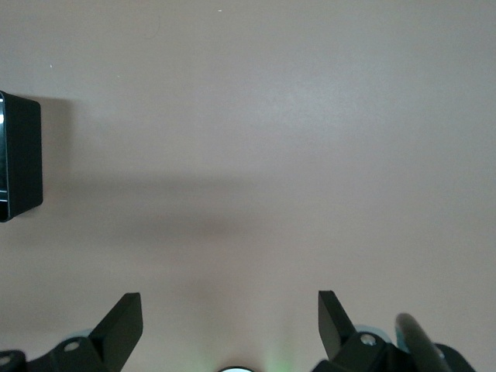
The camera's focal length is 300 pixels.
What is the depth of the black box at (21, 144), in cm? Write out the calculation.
Real span ≈ 21.6 cm
Opposite edges: (21, 98), (21, 212)
Span in pixels = 212 − 98 = 114 px
Distance from the camera = focal length × real span ÷ span in pixels = 300 × 21.6 ÷ 114 = 56.8 cm
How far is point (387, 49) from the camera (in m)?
0.580
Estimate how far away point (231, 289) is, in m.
0.675
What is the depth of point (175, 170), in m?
0.634
